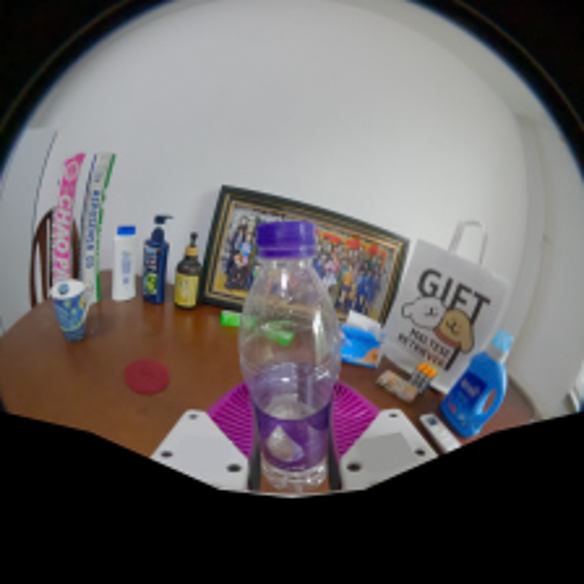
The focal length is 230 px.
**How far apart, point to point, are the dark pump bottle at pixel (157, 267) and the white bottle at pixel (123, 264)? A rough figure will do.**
10 cm

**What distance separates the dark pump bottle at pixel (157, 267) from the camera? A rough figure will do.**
51 cm

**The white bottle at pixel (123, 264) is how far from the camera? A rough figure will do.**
47 cm

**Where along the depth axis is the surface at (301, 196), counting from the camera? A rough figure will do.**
66 cm

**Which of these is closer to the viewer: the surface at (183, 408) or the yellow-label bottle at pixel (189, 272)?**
the surface at (183, 408)

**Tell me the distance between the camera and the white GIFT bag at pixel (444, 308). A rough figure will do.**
49 cm

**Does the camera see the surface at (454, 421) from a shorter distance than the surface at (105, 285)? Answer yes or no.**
yes

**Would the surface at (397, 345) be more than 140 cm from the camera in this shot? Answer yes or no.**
no

